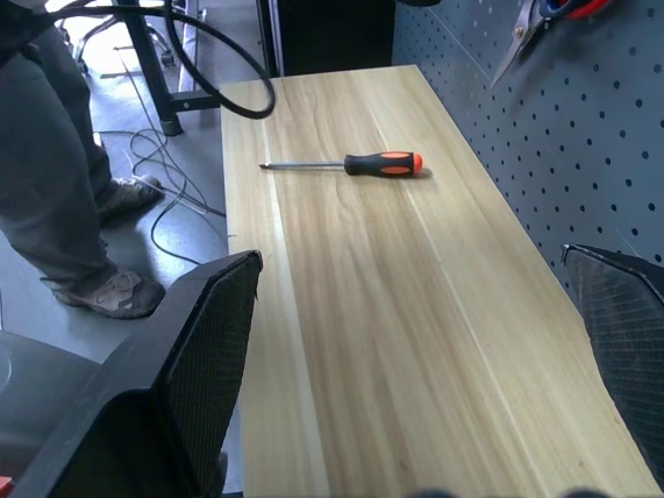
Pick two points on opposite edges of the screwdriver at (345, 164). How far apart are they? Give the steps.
Real span: about 17.8 cm
Endpoints: (261, 164), (422, 164)
Span in pixels = 422 - 261 = 161 px
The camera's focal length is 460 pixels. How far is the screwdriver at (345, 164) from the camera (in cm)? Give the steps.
Depth = focal length * real span / span in pixels = 460 * 17.8 / 161 = 50.9 cm
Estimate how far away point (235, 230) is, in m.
0.44
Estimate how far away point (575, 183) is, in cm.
36.5
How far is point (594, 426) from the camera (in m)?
0.32
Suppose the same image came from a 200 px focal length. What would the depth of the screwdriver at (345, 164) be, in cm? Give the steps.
Depth = focal length * real span / span in pixels = 200 * 17.8 / 161 = 22.1 cm
